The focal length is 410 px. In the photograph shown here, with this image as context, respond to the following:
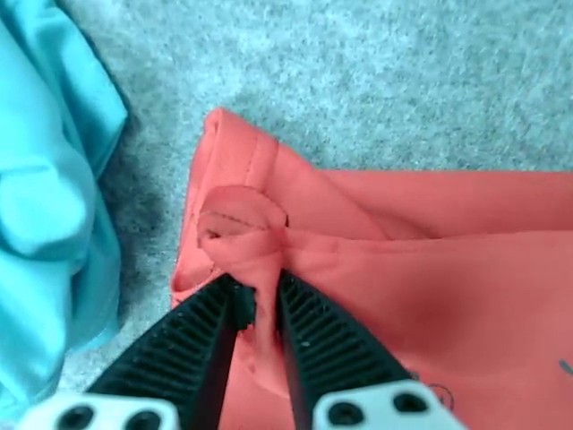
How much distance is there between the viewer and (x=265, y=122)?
0.412 feet

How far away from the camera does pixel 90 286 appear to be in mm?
117

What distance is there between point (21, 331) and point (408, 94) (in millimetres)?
122

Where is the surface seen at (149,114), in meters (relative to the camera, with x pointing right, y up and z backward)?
(-0.039, 0.029, -0.125)

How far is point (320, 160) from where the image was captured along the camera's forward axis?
0.128 metres

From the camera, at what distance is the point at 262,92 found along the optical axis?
123mm

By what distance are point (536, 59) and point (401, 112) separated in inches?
1.63

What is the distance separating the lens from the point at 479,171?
0.407 ft

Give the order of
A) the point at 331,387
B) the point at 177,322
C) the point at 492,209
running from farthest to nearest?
the point at 492,209 → the point at 177,322 → the point at 331,387

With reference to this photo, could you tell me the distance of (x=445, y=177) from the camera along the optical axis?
0.123 m

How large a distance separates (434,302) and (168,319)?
0.078 metres

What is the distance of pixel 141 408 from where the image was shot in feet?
0.240

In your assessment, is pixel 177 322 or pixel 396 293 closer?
pixel 177 322

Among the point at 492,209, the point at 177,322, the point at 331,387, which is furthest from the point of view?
the point at 492,209

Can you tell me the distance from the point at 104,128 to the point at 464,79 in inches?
4.22

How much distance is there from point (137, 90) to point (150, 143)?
0.016 meters

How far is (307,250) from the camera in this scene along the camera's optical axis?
12.5 cm

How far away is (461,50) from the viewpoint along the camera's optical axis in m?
0.120

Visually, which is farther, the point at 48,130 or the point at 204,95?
the point at 204,95

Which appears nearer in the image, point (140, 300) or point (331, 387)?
point (331, 387)

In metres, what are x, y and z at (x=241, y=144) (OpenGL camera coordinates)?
(-0.010, 0.019, -0.117)

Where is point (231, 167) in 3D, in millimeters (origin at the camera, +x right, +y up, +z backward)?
(-13, 13, -118)

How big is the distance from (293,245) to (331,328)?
0.033 meters
